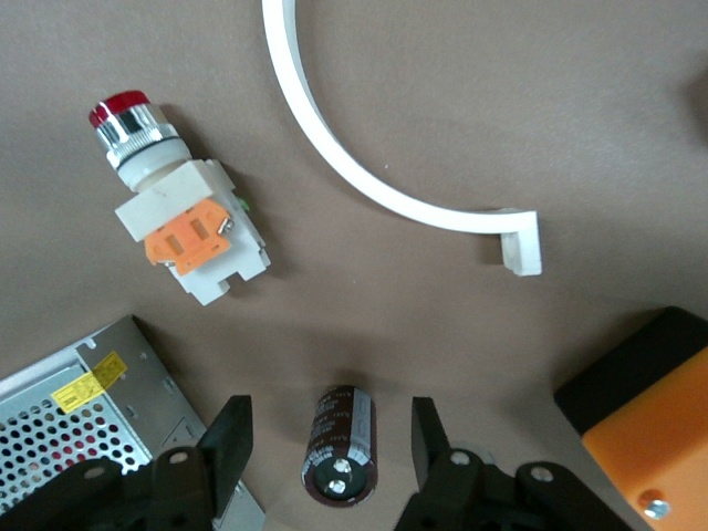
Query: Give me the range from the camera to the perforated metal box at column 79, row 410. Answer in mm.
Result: 169
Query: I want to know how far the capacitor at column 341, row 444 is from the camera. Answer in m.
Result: 0.17
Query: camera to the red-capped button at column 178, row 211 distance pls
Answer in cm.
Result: 16
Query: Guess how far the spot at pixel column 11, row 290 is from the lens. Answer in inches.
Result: 8
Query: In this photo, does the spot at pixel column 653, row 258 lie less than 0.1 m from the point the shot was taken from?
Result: no
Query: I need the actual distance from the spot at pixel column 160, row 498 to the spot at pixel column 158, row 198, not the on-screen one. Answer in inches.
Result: 4
